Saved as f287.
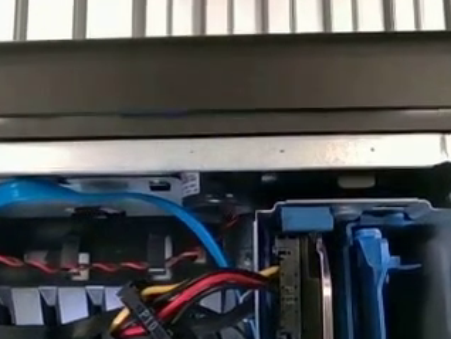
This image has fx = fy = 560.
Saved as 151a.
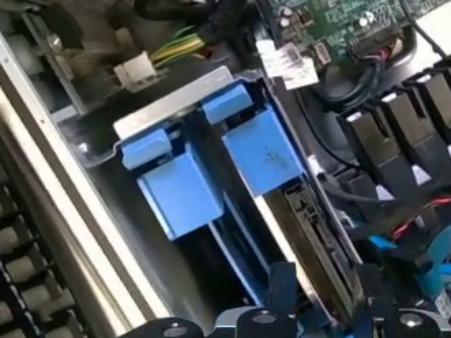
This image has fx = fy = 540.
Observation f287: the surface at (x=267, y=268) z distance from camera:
18.3 centimetres
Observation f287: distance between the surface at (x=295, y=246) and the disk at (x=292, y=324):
2.6 centimetres
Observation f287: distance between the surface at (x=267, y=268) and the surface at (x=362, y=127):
5.5 centimetres
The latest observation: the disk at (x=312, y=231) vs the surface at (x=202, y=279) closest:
The disk at (x=312, y=231)
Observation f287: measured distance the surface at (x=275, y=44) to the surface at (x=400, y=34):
4.1 centimetres
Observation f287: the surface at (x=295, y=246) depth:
18.8 centimetres
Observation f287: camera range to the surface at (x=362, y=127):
17.6 centimetres
